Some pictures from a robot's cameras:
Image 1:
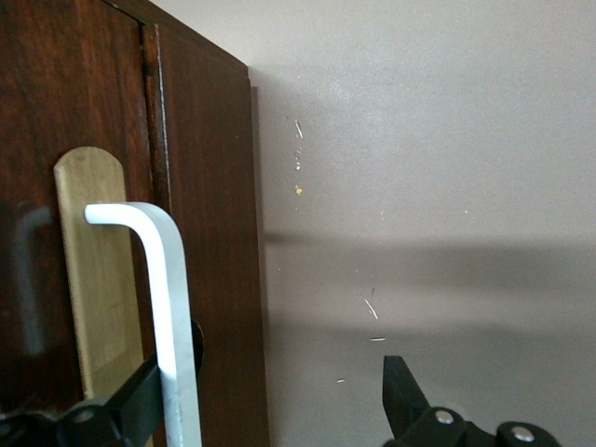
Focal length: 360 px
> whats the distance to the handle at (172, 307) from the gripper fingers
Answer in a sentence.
The gap is 6.0 centimeters.
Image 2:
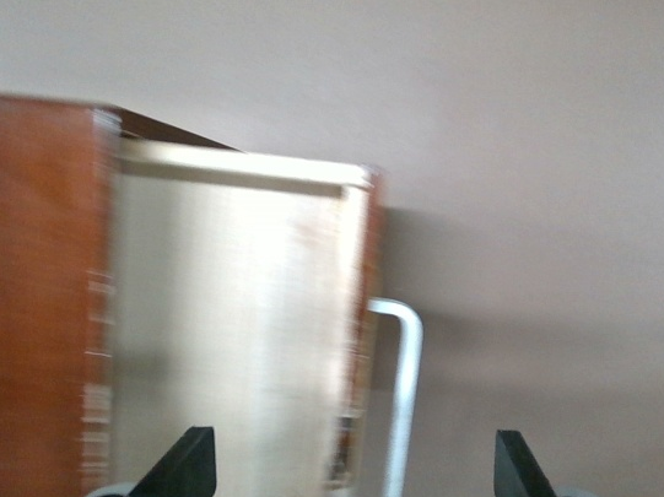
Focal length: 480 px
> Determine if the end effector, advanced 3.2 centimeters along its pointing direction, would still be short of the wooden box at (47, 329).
Yes
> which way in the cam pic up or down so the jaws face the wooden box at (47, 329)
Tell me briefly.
Up, as the camera sees it.
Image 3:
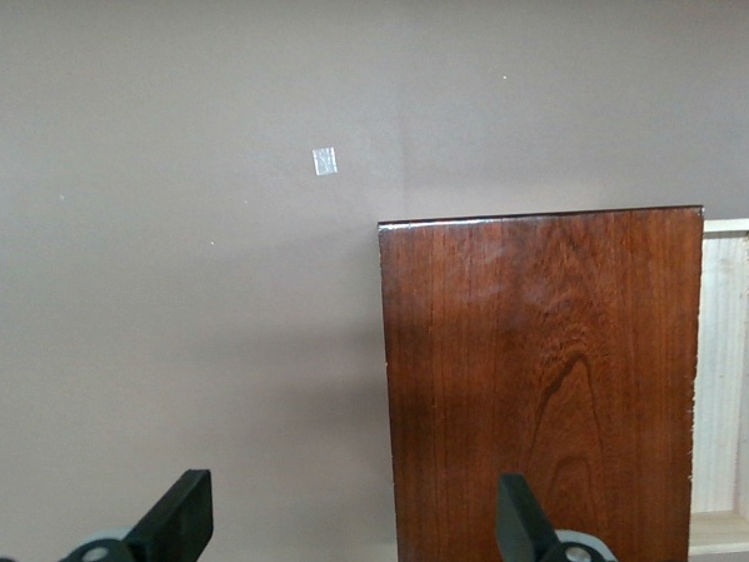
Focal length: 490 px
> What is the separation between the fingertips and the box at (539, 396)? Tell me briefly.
26.8 centimeters from the fingertips.
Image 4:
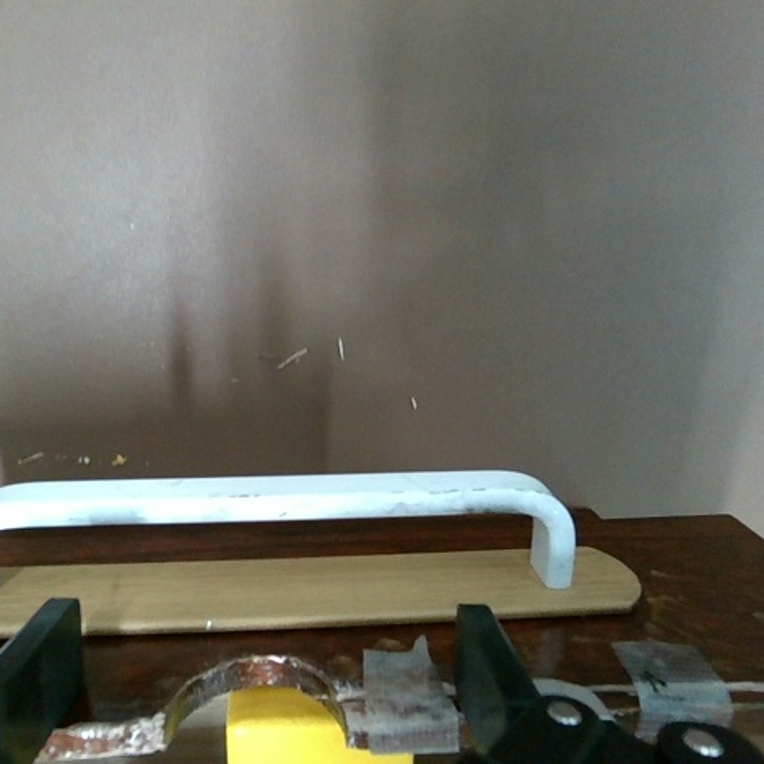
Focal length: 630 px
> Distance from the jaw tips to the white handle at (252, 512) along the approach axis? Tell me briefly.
Around 1.1 centimeters to go.
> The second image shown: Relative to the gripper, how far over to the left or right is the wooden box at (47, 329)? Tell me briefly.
16.1 centimeters to the left, approximately.
